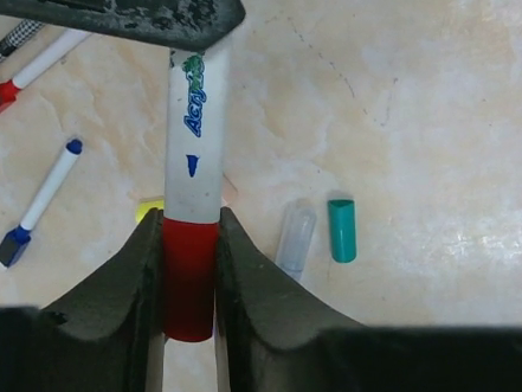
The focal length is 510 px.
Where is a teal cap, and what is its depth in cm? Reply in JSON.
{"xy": [340, 206], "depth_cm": 24.9}
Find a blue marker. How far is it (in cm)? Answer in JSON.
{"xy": [17, 239], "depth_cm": 32.7}
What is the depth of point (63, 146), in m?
0.31
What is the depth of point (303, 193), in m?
0.26
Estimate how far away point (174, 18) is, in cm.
9.3
